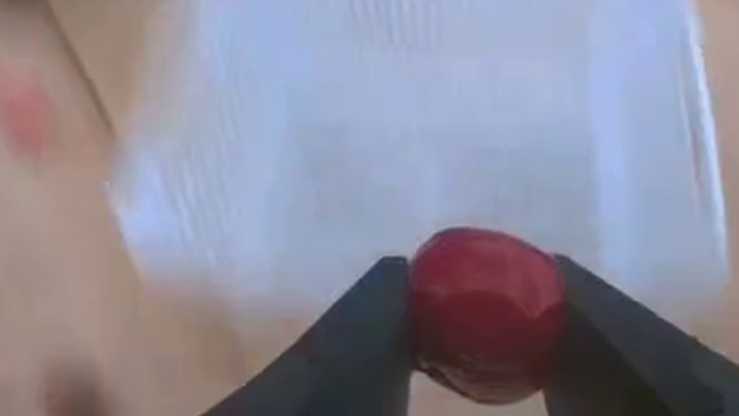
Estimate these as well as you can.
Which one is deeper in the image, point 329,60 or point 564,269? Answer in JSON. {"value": "point 329,60"}
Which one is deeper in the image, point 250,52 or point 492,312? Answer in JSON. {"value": "point 250,52"}
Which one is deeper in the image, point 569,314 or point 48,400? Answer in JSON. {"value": "point 48,400"}
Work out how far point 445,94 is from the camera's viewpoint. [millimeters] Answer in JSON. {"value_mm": 348}
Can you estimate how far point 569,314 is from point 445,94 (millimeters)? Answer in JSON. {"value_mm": 272}
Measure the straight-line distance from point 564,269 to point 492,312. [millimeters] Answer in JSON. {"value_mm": 17}
